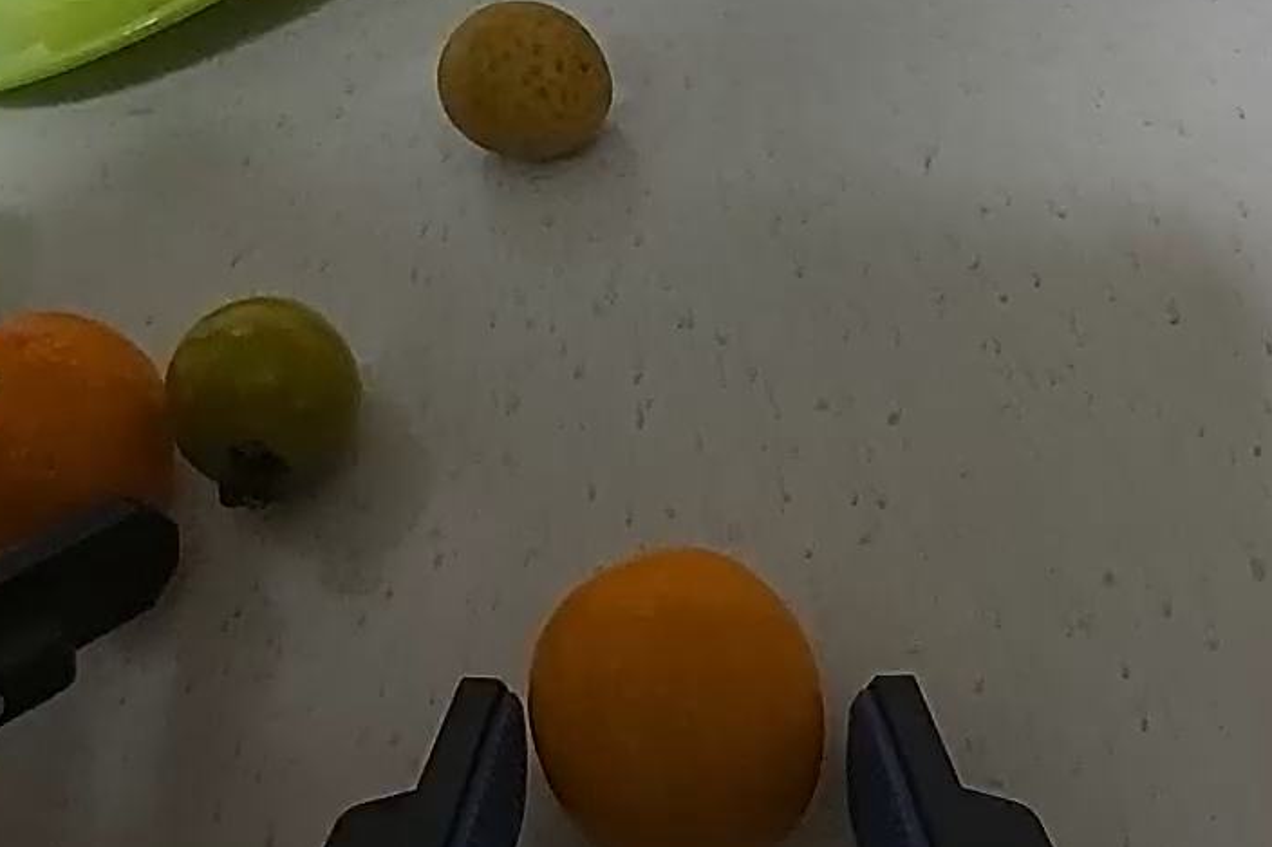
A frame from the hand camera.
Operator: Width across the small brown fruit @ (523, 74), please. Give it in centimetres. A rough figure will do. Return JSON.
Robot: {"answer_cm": 3}
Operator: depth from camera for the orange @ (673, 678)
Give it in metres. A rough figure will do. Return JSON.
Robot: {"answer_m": 0.11}
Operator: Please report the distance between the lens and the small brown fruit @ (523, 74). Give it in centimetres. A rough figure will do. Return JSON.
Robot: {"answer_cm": 17}
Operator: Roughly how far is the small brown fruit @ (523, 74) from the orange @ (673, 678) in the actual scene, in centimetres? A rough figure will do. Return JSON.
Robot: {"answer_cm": 10}
